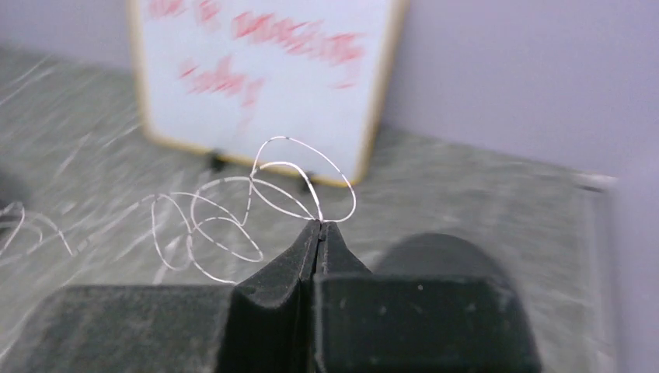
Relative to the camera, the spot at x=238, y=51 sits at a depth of 0.45 m.
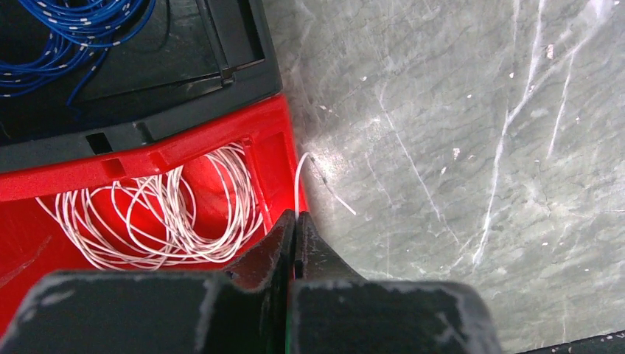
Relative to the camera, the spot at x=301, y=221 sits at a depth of 0.13 m.
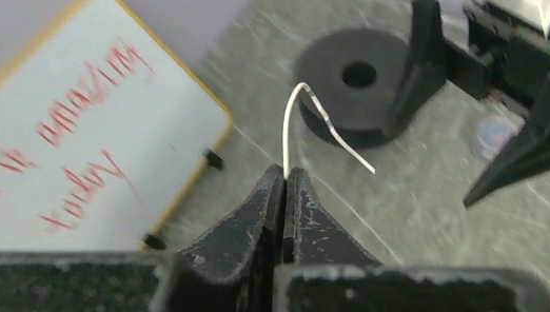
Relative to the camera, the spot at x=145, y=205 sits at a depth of 0.66 m.
